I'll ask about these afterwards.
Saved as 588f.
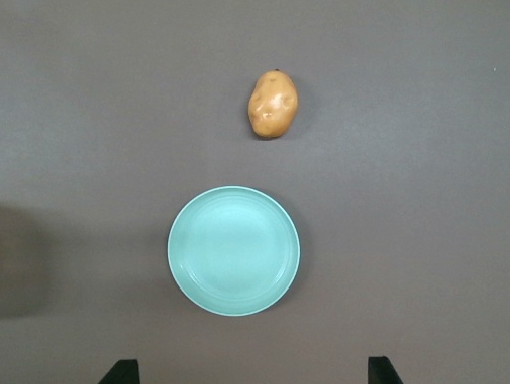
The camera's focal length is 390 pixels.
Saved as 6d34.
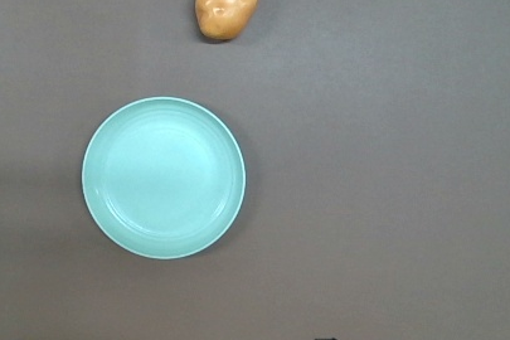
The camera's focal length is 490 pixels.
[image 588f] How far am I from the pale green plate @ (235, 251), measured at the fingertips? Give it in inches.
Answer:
Roughly 17 inches
